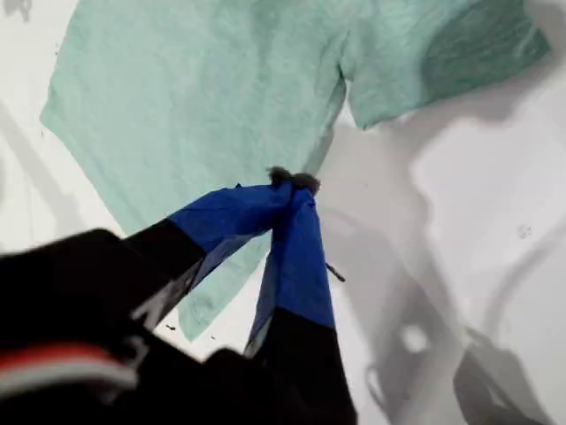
<question>For this image, determine the depth of the spot at pixel (x=466, y=65).</question>
<answer>20.4 cm.</answer>
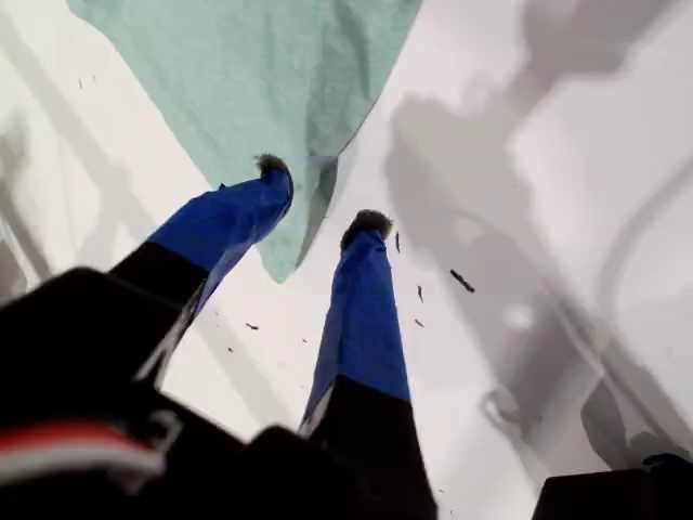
<question>For this image, determine the depth of the spot at pixel (x=246, y=160).</question>
<answer>32.1 cm.</answer>
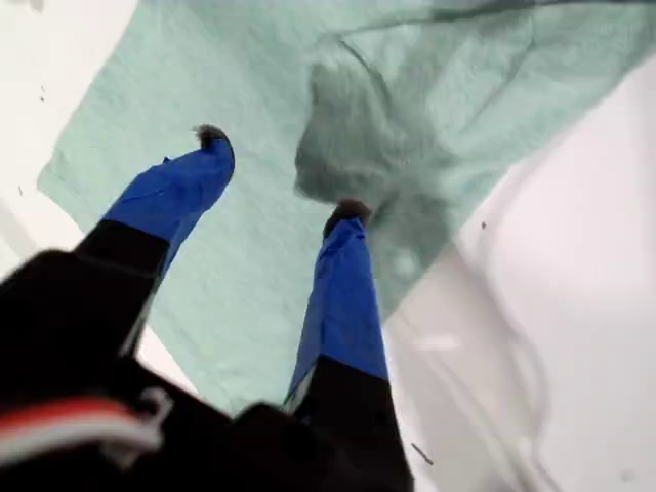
<question>For this image, determine the depth of the spot at pixel (x=522, y=209).</question>
<answer>22.9 cm.</answer>
